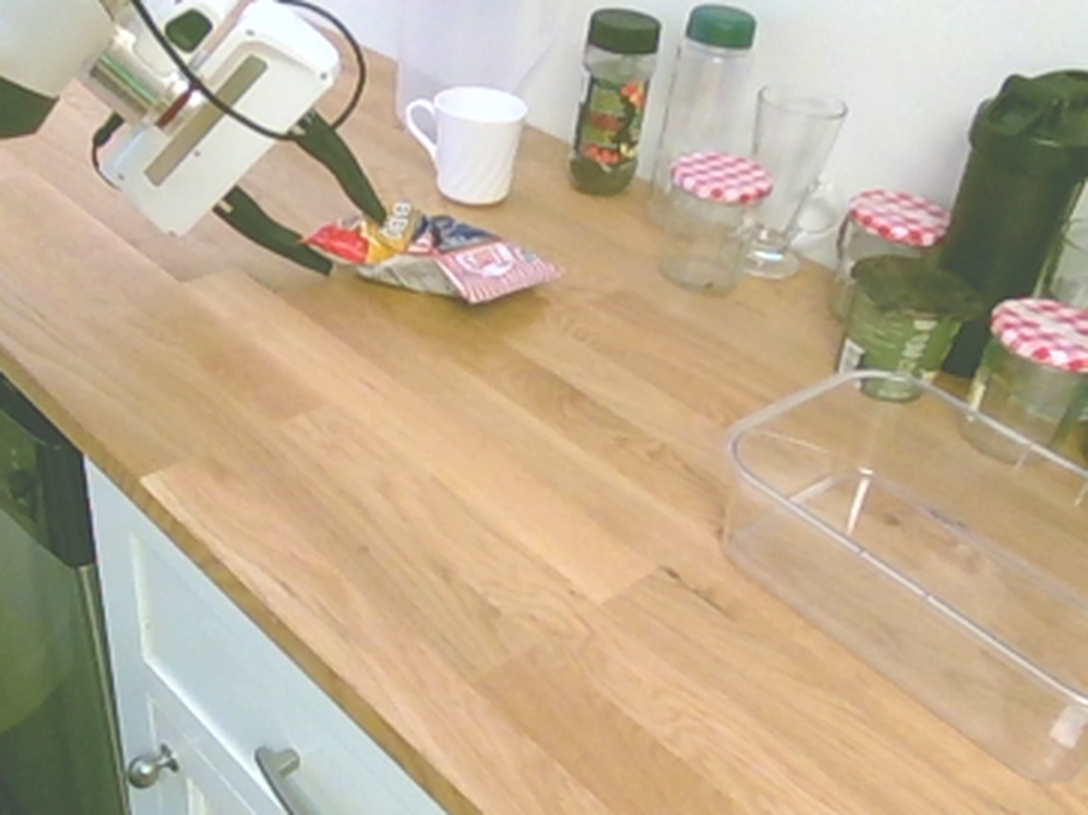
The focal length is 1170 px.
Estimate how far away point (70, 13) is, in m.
0.692
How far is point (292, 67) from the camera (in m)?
0.806
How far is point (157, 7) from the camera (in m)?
0.795
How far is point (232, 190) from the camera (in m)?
0.895
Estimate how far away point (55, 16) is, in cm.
68.7
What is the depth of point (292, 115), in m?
0.832
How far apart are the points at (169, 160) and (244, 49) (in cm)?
11.3
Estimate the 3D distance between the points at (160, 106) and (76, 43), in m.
0.122
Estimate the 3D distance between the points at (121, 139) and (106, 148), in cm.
1.6
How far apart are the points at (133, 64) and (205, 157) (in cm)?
8.8
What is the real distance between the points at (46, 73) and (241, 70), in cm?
15.4
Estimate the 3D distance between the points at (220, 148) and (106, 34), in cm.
14.1
